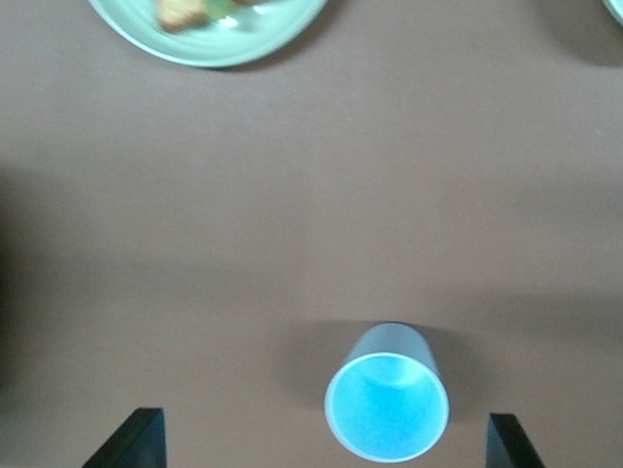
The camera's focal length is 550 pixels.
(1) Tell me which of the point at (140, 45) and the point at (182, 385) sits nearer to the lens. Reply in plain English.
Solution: Closer: the point at (140, 45)
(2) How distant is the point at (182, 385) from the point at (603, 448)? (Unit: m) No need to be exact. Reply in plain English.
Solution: Best guess: 0.35 m.
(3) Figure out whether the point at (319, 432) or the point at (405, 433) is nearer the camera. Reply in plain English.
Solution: The nearer one is the point at (405, 433).
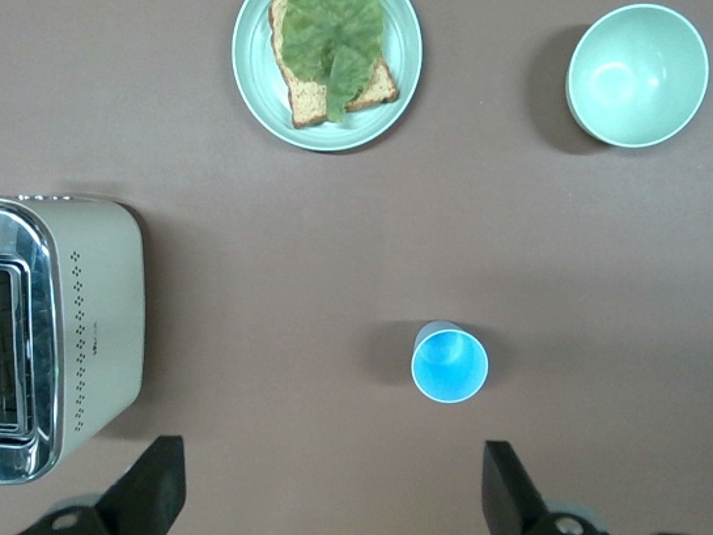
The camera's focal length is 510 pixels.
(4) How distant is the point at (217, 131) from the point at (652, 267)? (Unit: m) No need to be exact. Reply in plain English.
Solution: Best guess: 0.51 m.
